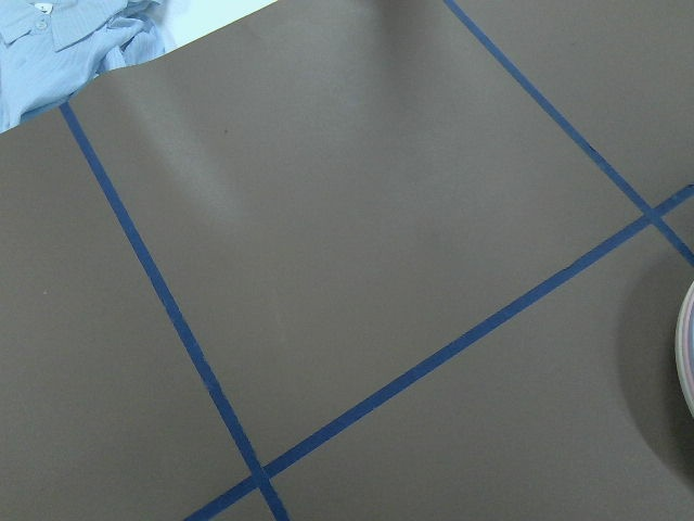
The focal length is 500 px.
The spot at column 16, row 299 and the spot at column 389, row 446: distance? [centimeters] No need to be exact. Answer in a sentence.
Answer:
The distance separating the spot at column 16, row 299 and the spot at column 389, row 446 is roughly 33 centimeters.
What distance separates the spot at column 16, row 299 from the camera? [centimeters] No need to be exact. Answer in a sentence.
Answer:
Seen from the camera, the spot at column 16, row 299 lies at a depth of 42 centimeters.
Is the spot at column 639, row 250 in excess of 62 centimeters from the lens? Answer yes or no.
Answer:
No
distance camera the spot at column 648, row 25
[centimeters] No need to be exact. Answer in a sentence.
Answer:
Relative to the camera, the spot at column 648, row 25 sits at a depth of 52 centimeters.
